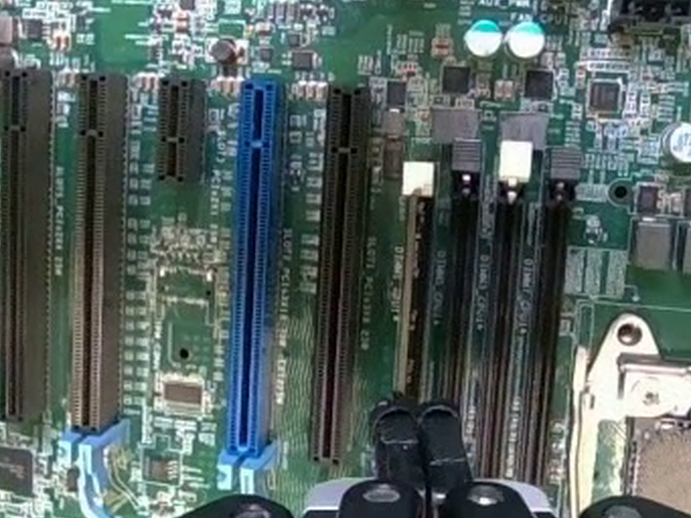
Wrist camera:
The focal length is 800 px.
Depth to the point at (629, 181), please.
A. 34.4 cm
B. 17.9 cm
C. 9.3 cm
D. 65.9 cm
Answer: B
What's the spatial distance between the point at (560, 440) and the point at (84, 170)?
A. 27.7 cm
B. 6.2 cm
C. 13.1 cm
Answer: C
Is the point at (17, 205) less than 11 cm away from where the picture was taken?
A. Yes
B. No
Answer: B
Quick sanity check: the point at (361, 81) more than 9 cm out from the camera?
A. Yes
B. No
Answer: A
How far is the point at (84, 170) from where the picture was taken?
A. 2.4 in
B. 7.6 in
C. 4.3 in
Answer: B
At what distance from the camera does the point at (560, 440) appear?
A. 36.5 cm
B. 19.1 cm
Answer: B
